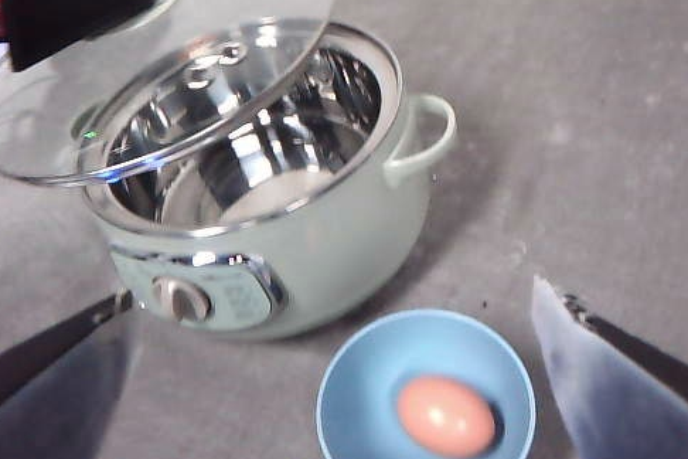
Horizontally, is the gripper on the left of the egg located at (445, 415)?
Yep
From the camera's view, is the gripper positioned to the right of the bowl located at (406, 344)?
Nope
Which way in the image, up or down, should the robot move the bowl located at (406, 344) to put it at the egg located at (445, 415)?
Down
